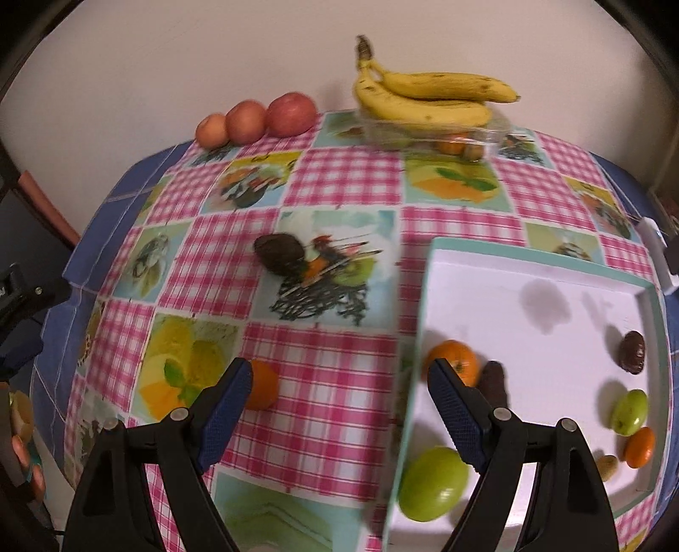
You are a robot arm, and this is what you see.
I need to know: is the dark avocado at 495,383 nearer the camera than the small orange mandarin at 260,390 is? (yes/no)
Yes.
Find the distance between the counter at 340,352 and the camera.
~18.6 cm.
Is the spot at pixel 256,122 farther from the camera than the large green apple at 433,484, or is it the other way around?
The spot at pixel 256,122.
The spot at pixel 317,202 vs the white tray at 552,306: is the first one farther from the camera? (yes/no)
Yes.
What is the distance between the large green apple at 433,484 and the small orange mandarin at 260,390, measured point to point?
~12.1 cm.
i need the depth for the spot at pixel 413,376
~14.3 cm.
